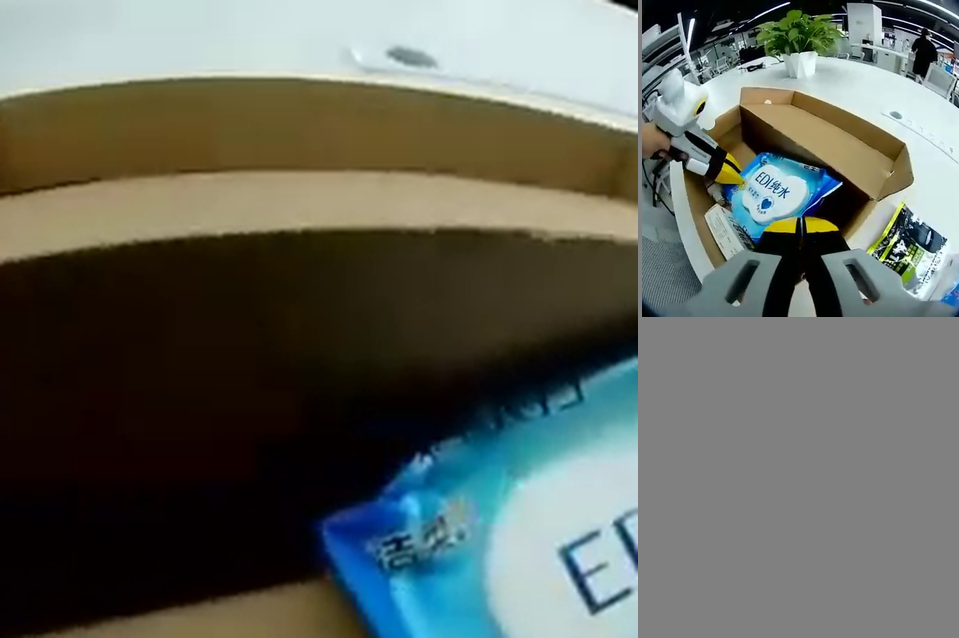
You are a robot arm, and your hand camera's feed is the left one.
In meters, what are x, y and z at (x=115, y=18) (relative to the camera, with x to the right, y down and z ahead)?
(-0.184, -0.259, 0.434)

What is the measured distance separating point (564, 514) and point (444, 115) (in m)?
0.199

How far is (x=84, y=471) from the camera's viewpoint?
129 millimetres

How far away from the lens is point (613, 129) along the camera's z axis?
276 millimetres

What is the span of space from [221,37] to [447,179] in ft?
0.852

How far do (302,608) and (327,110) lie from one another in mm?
196

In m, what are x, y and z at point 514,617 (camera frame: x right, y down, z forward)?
(0.039, 0.061, 0.104)

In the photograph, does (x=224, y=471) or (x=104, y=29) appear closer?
(x=224, y=471)

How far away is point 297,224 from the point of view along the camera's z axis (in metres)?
0.106

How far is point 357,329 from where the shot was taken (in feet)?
0.402

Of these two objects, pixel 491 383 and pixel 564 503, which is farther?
pixel 491 383

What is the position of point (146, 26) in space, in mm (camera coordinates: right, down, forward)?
(-149, -237, 420)

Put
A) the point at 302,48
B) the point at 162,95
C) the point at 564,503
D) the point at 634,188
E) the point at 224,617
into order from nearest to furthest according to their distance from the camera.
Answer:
the point at 564,503 < the point at 224,617 < the point at 162,95 < the point at 634,188 < the point at 302,48

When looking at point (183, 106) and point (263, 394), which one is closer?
point (263, 394)

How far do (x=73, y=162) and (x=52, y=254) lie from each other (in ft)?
0.505

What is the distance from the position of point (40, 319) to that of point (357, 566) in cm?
8.3

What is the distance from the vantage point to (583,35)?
2.092 ft

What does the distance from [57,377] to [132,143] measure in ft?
0.487

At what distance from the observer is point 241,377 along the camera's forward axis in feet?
0.406

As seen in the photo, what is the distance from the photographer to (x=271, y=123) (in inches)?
9.52

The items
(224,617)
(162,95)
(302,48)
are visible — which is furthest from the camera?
(302,48)

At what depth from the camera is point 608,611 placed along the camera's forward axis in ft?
0.329

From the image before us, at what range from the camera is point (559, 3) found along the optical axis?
29.69 inches
